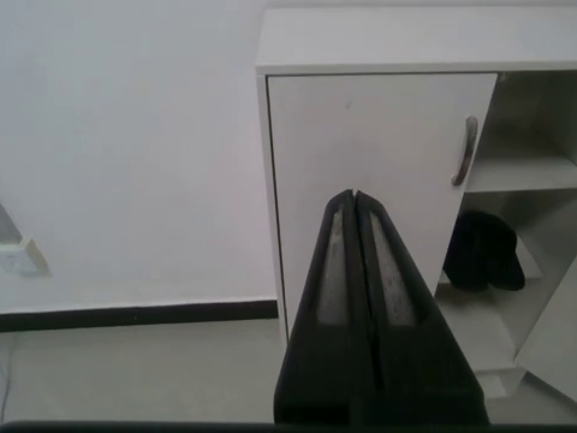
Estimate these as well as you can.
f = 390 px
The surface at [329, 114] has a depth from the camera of 38.2 cm.
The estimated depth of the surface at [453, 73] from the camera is 36.3 cm.
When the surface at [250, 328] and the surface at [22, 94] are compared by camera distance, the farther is the surface at [250, 328].
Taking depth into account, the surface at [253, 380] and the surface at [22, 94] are 68.4 cm apart.
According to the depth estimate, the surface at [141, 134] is 68.9 cm from the camera.
